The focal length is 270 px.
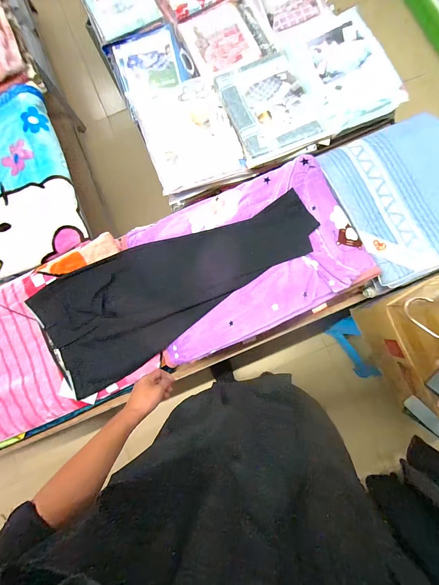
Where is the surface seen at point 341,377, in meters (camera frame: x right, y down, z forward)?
(0.679, 0.473, 1.514)

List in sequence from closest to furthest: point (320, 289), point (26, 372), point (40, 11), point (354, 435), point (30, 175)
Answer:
point (320, 289) < point (26, 372) < point (30, 175) < point (354, 435) < point (40, 11)

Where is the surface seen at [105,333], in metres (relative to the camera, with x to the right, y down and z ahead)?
(-0.397, 0.142, 0.953)

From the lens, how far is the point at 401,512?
3.789ft

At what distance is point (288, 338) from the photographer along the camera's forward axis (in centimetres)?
148.3

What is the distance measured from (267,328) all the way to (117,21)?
4.839ft

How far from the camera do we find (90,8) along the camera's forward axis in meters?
1.183

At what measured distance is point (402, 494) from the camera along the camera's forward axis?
46.56 inches

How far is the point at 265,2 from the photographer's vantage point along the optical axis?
1161mm

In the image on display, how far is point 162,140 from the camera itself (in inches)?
37.95

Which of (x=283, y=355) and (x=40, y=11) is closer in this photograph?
(x=283, y=355)

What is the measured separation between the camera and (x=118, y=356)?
94.3cm

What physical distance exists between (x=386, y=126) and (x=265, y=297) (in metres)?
0.843

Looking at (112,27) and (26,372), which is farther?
(112,27)

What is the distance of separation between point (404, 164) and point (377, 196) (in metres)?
0.160

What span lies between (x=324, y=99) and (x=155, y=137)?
636mm

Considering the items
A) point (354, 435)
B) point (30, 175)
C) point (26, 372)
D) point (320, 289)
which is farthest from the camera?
point (354, 435)

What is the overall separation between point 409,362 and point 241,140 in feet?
2.989

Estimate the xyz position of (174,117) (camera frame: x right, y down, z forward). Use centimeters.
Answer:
(-16.2, -62.8, 97.8)

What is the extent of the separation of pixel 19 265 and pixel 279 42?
4.565 ft

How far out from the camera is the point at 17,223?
1.067 metres

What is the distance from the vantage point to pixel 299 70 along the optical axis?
1024 millimetres

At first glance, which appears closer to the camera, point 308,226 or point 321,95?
point 308,226
